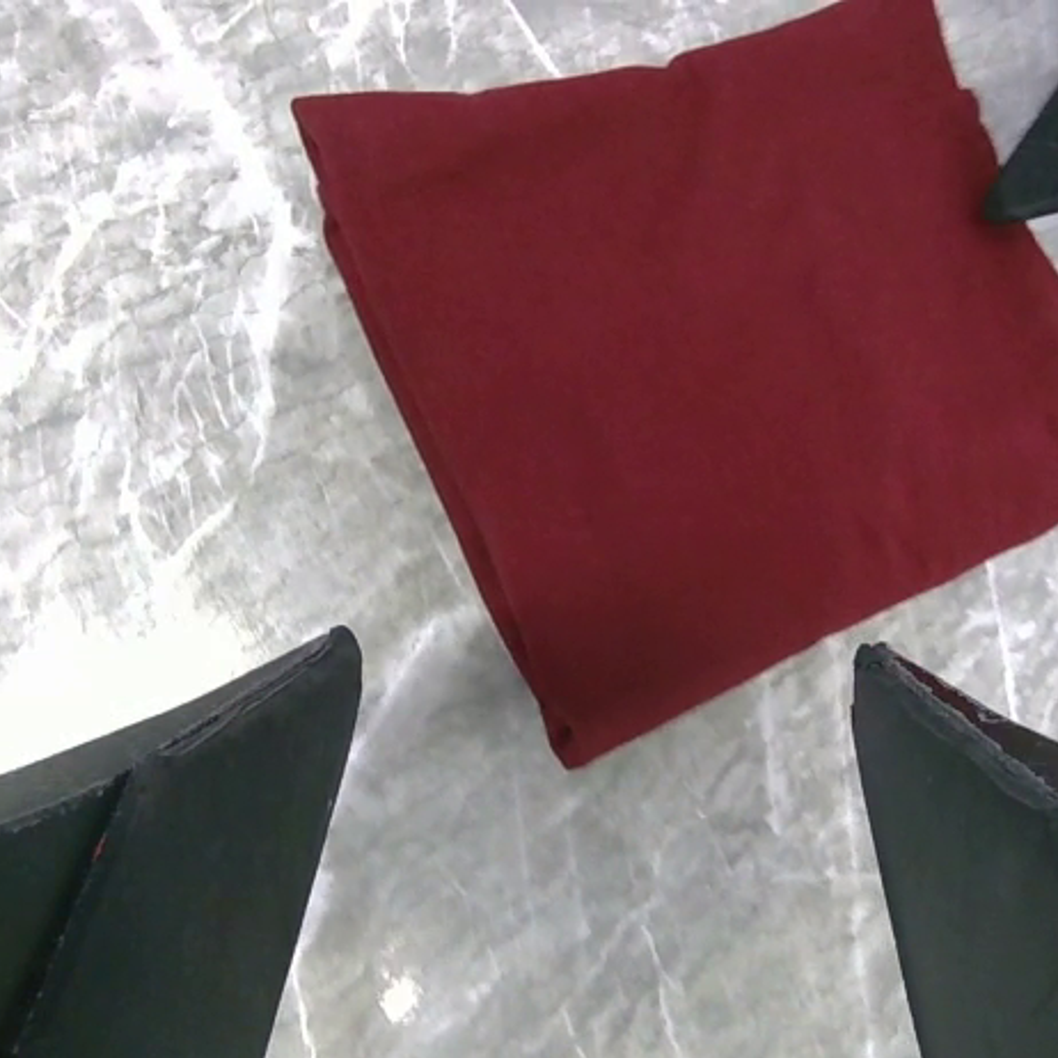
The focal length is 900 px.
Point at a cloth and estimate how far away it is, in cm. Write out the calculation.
Position in the image: (729, 379)
Endpoints: (612, 71), (869, 615)
Apparent size = √((869 - 612)² + (615 - 71)²) = 602 px
Physical size ≈ 21.0 cm
Depth = focal length · physical size / apparent size = 900 · 21.0 / 602 = 31.4 cm
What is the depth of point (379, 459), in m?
0.28
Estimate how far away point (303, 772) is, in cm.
12.5
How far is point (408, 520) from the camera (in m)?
0.28
